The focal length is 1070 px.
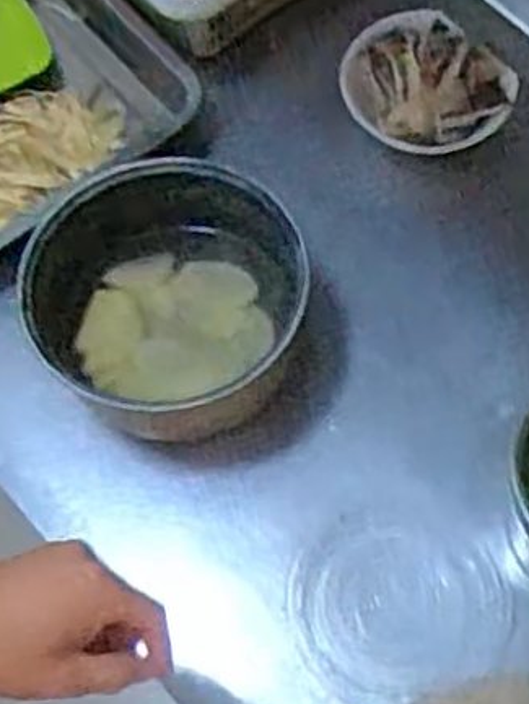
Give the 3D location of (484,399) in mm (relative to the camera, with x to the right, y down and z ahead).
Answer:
(173, 38, 838)

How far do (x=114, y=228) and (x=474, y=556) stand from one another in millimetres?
381

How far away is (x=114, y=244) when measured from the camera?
0.88 meters

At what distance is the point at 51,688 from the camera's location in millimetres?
553

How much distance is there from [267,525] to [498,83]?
41.5cm

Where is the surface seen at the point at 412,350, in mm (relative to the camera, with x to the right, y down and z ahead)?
(120, 0, 868)

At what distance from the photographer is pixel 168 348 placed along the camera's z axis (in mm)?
878

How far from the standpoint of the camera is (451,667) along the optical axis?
0.75 metres

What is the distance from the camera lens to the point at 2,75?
1.03 metres

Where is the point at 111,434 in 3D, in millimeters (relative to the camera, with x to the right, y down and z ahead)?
(-118, 66, 843)

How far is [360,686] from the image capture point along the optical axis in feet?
2.47

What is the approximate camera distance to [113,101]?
1.01 m

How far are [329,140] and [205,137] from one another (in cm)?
10.9

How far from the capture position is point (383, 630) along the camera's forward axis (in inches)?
30.35

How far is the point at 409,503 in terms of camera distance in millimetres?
809
